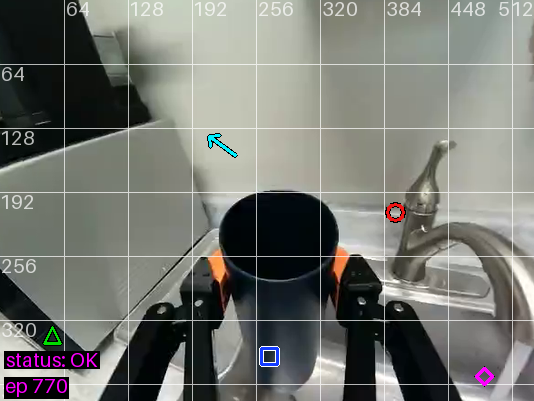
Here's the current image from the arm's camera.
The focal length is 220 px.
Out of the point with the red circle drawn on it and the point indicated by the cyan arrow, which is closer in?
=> The point with the red circle drawn on it.
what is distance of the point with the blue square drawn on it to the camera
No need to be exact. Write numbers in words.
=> Six inches.
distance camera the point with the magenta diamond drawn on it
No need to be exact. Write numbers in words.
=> Fourteen inches.
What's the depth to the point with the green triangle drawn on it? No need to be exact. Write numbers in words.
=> Twelve inches.
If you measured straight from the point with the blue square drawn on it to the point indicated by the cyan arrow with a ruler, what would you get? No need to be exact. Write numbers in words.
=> Twenty inches.
